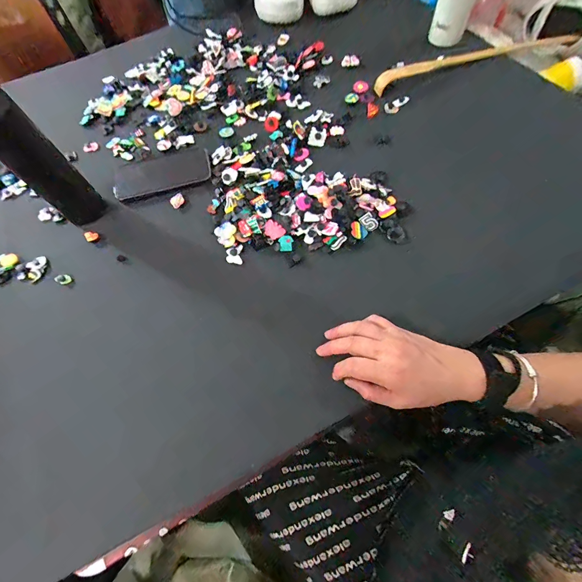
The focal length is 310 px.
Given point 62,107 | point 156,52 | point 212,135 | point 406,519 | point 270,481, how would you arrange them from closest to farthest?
point 406,519 < point 270,481 < point 212,135 < point 62,107 < point 156,52

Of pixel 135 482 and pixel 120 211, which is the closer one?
pixel 135 482

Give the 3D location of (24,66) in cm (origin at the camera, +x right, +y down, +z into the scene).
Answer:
(-96.5, -81.3, 110.6)

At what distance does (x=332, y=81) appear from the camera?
60.8cm

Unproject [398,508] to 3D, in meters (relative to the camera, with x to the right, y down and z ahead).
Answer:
(0.150, 0.303, 0.427)

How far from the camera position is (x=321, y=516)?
44.5cm

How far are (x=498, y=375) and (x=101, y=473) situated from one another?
52.1 centimetres

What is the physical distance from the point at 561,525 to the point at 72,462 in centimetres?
59.7

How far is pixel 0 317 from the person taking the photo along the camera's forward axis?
17.43 inches

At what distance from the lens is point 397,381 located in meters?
0.320

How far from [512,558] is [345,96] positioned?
0.734m

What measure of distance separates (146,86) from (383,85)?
484mm

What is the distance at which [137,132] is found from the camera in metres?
0.586

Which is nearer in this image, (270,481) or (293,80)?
(270,481)

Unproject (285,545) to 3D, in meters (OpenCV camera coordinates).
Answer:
(-0.008, 0.379, 0.454)

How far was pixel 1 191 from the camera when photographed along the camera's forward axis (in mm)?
543

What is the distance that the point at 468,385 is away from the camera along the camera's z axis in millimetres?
325

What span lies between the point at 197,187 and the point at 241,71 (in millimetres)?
324

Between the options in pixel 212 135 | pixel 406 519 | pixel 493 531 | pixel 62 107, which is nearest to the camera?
pixel 493 531

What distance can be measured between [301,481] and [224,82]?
0.761m

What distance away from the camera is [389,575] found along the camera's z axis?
396 millimetres

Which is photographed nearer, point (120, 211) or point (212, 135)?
point (120, 211)

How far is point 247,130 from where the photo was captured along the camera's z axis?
0.564 metres
